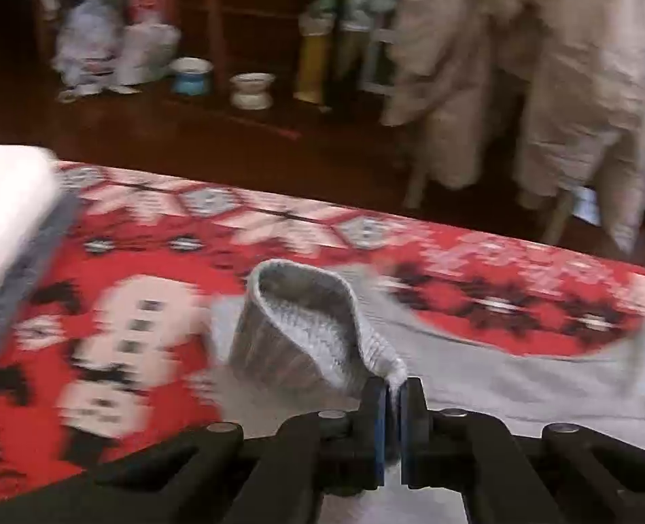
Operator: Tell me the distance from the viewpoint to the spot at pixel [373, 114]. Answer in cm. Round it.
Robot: approximately 164 centimeters
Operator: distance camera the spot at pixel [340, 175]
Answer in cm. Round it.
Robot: approximately 138 centimeters
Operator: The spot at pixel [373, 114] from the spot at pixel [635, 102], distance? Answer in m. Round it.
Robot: approximately 1.02 meters
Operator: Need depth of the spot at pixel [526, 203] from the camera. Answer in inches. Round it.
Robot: approximately 42 inches
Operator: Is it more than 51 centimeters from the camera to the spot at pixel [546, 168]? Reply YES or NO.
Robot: YES
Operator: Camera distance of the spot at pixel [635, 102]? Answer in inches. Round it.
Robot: approximately 28 inches
